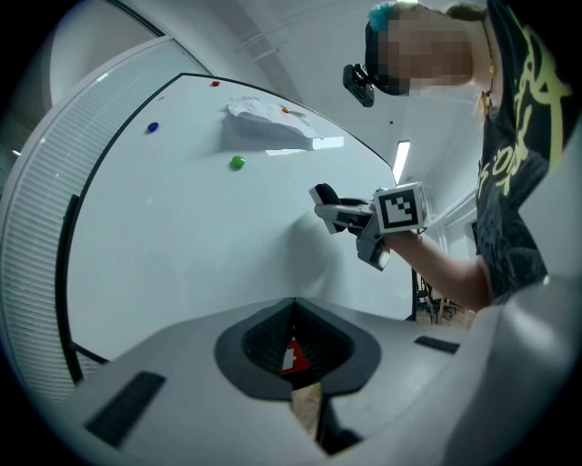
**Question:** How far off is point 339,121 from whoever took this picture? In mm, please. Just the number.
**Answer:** 2170

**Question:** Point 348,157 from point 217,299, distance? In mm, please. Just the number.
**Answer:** 624

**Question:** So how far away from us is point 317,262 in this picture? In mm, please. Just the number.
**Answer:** 313

